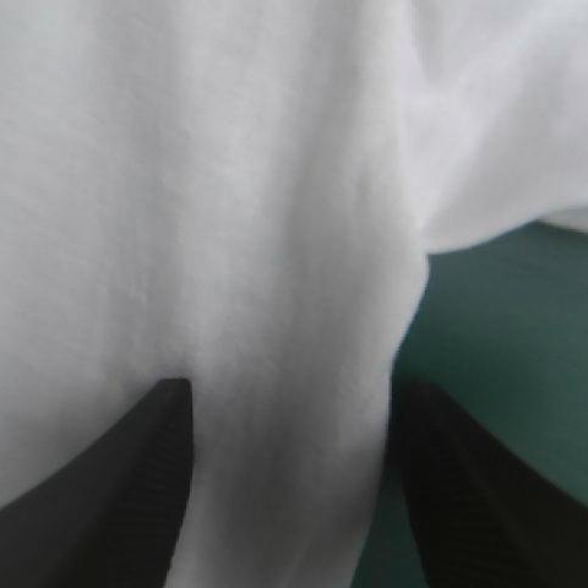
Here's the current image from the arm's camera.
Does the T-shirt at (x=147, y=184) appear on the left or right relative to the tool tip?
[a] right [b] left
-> b
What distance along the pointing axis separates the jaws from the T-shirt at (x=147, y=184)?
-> 1.3 cm.
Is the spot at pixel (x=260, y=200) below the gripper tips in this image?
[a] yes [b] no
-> b
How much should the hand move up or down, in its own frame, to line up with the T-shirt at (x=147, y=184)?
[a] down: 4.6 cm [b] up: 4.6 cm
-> b
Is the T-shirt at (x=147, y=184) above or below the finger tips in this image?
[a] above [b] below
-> a
